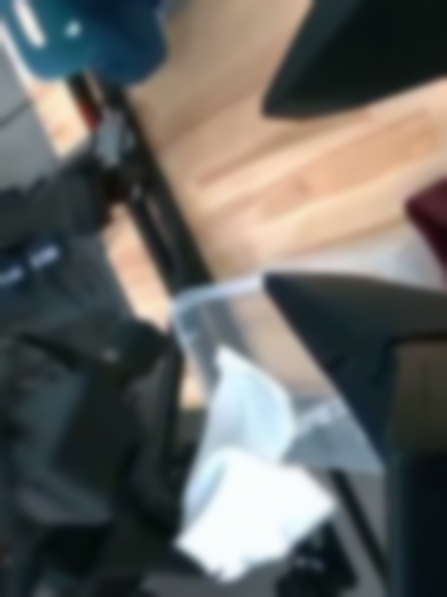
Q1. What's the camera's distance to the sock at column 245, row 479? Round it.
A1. 28 centimeters

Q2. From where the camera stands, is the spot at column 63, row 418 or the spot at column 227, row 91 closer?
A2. The spot at column 63, row 418

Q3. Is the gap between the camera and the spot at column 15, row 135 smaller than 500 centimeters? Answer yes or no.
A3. Yes

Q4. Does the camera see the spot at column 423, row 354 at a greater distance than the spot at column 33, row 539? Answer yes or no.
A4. No

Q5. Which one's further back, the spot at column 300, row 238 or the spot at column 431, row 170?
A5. The spot at column 300, row 238

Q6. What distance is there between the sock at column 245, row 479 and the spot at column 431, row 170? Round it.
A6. 33 centimeters

